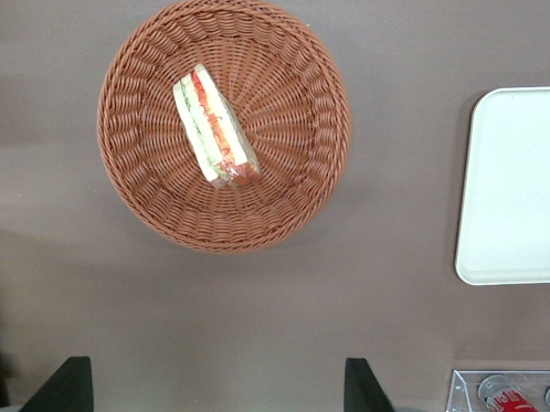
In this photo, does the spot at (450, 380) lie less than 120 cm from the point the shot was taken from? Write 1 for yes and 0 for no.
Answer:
1
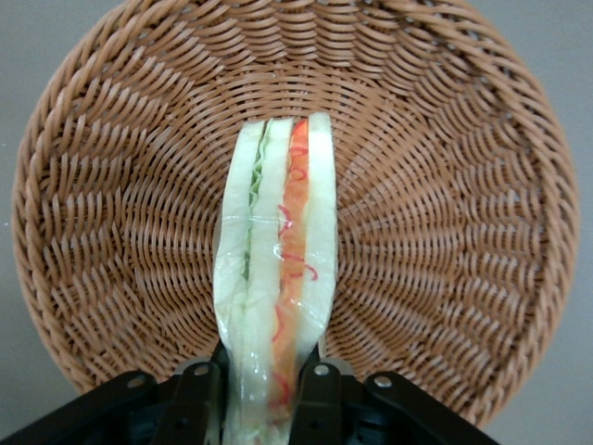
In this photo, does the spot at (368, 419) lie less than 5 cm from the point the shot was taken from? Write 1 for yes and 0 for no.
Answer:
0
